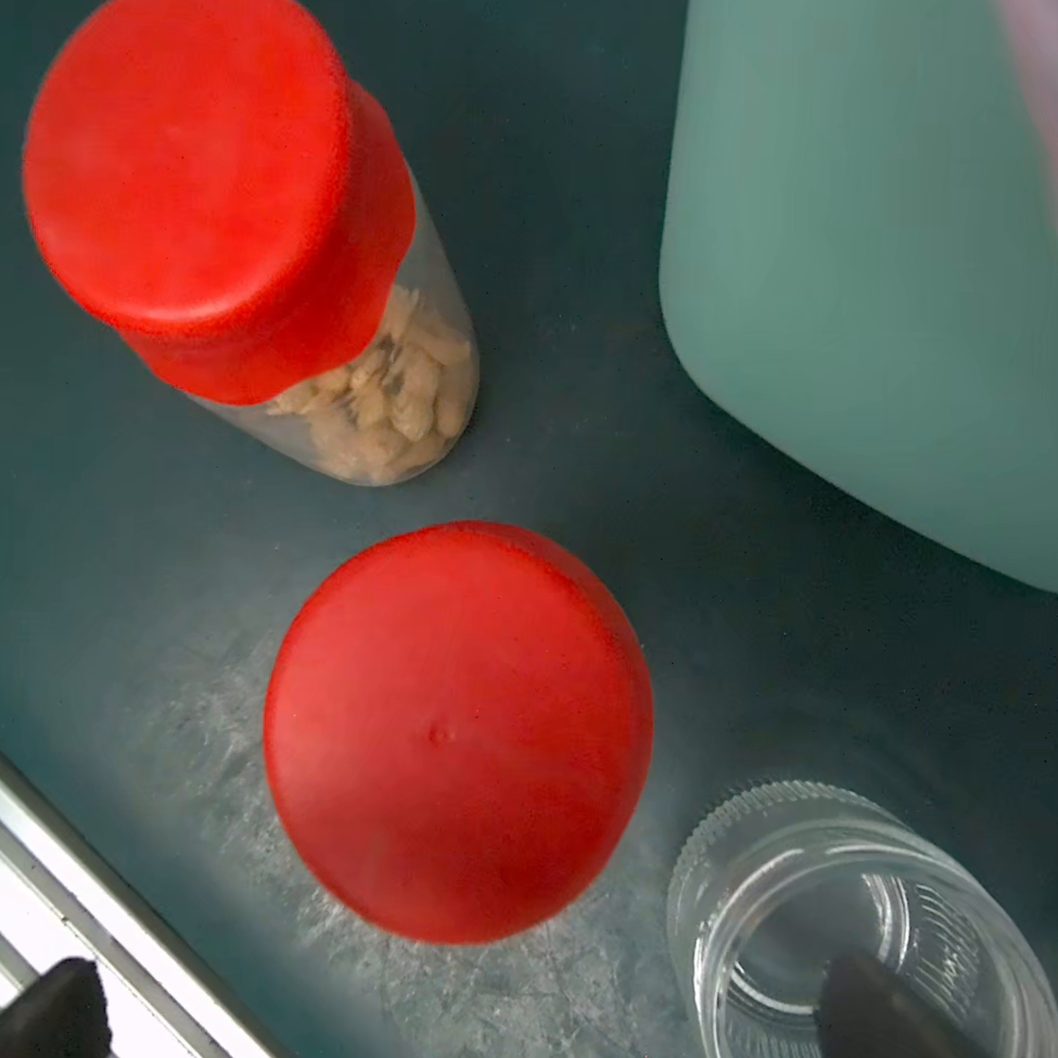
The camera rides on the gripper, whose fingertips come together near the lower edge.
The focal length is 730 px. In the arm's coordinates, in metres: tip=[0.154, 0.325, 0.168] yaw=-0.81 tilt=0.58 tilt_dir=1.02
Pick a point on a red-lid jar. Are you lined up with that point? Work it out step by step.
Red-lid jar: pixel (455, 728)
Where the gripper would land: (482, 939)
Error right in the picture ≈ -0.005 m
Error up in the picture ≈ 0.031 m
Picture right, in the arm's axes = (cos(yaw), sin(yaw)) = (cos(-0.81), sin(-0.81)) = (0.689, -0.724)
Picture up, in the arm's axes = (-sin(yaw), cos(yaw)) = (0.724, 0.689)
Move = error right × picture right + error up × picture up = -0.005 × (0.689, -0.724) + 0.031 × (0.724, 0.689) = (0.019, 0.025) m
Goal = tip + move = (0.154, 0.325) + (0.019, 0.025) = (0.173, 0.350) m
Length of the move = √(0.019² + 0.025²) = 0.031 m
Lined up (within 0.02 m)? 0.031 ≥ 0.02, so no
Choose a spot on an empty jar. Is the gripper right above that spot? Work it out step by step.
Empty jar: pixel (775, 875)
Where the gripper would land: (482, 939)
Error right in the picture ≈ 0.062 m
Error up in the picture ≈ -0.008 m (measured parallel to the ground, though from here the point appears above the landing spot)
Picture right, in the arm's axes = (cos(yaw), sin(yaw)) = (cos(-0.81), sin(-0.81)) = (0.689, -0.724)
Picture up, in the arm's axes = (-sin(yaw), cos(yaw)) = (0.724, 0.689)
Move = error right × picture right + error up × picture up = 0.062 × (0.689, -0.724) + (-0.008) × (0.724, 0.689) = (0.037, -0.050) m
Goal = tip + move = (0.154, 0.325) + (0.037, -0.050) = (0.191, 0.275) m
Length of the move = √(0.037² + (-0.050)²) = 0.062 m
Lined up (within 0.02 m)? 0.062 ≥ 0.02, so no
